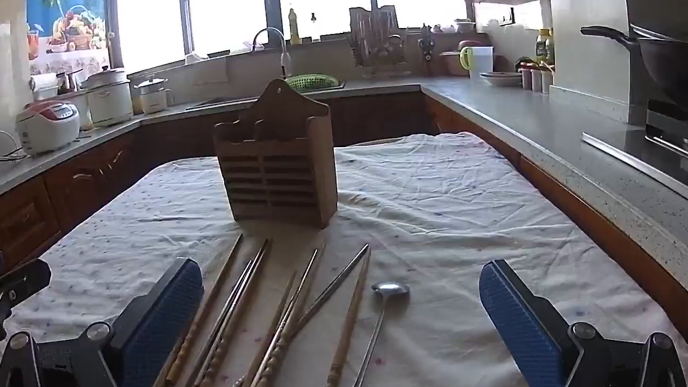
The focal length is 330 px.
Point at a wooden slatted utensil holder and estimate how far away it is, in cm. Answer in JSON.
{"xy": [283, 192], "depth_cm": 42.6}
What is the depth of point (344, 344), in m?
0.262
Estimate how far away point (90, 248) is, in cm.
41.5
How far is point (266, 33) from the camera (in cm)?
200.1
